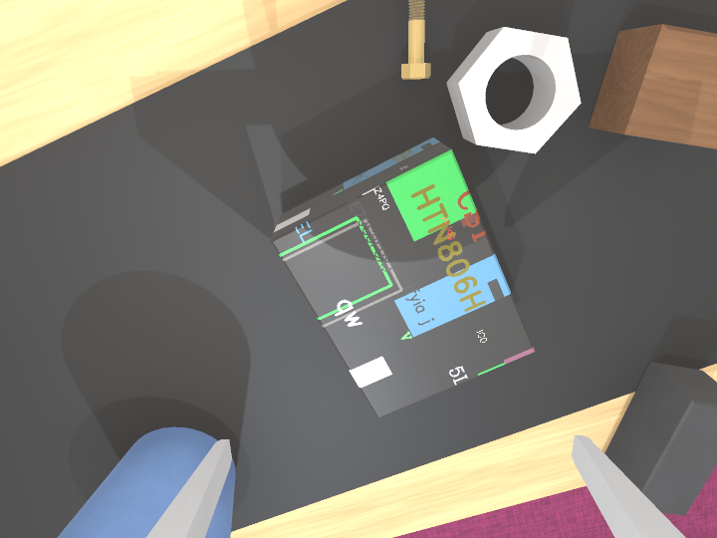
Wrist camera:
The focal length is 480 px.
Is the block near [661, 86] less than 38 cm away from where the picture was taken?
Yes

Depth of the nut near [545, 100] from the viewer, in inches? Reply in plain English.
The camera is separated from the nut near [545, 100] by 6.8 in.

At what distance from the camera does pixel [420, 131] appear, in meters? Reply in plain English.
Pixel [420, 131] is at a depth of 0.188 m.

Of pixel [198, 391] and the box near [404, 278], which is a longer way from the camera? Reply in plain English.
Out of pixel [198, 391] and the box near [404, 278], the one further from the camera is pixel [198, 391].

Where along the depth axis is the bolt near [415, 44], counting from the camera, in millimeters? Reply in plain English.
The estimated depth of the bolt near [415, 44] from the camera is 170 mm.

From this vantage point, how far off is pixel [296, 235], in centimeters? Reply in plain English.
Seen from the camera, pixel [296, 235] lies at a depth of 16.5 cm.

